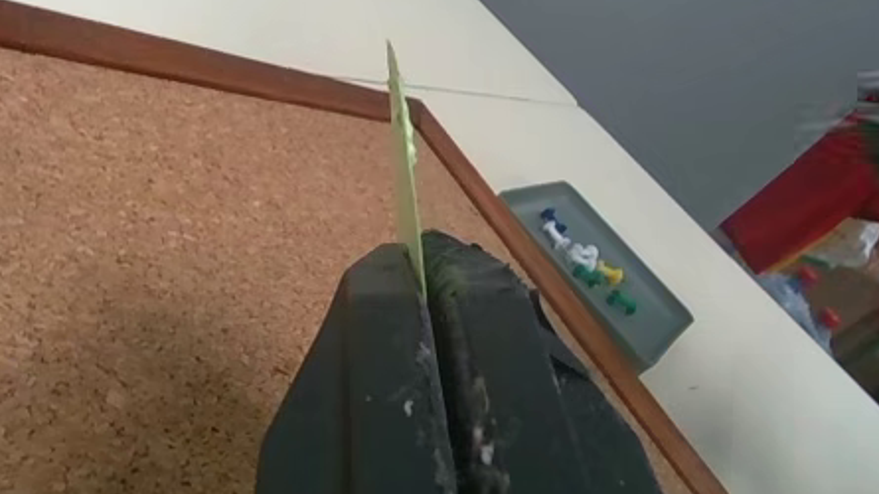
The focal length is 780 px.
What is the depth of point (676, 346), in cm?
36.3
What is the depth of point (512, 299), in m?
0.07
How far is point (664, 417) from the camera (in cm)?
26.8
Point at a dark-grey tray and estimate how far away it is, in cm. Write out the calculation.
Pixel: (648, 307)
Endpoints: (536, 183), (667, 347)
Apparent size = √((667 − 536)² + (347 − 183)²) = 210 px
Physical size ≈ 9.6 cm
Depth = focal length × physical size / apparent size = 780 × 9.6 / 210 = 35.7 cm
